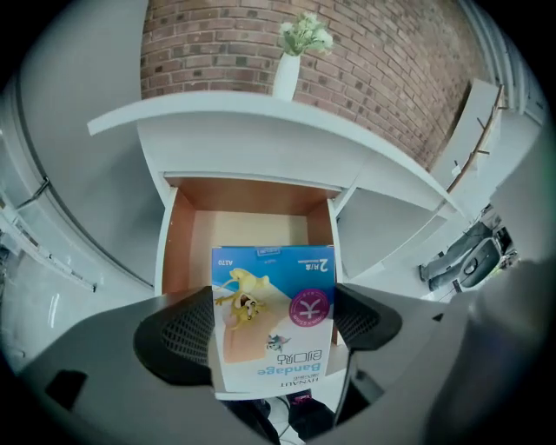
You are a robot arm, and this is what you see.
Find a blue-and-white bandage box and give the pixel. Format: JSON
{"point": [275, 295]}

